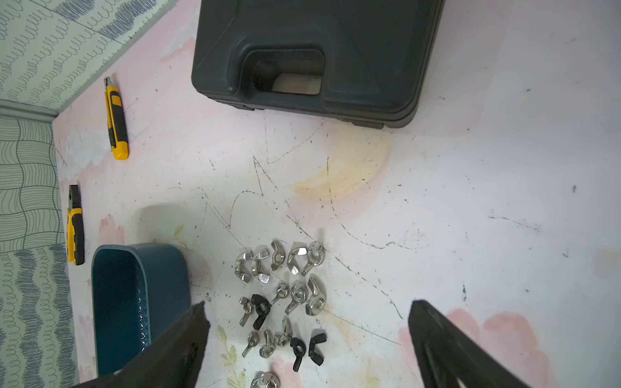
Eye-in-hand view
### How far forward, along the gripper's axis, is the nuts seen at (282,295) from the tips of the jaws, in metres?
0.12 m

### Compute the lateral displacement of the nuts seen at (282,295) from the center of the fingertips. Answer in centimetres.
3 cm to the left

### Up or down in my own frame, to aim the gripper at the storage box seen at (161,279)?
down

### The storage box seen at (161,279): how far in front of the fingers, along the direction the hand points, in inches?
6 in

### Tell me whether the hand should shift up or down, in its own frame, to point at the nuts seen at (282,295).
down

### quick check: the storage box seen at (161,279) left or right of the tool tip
left

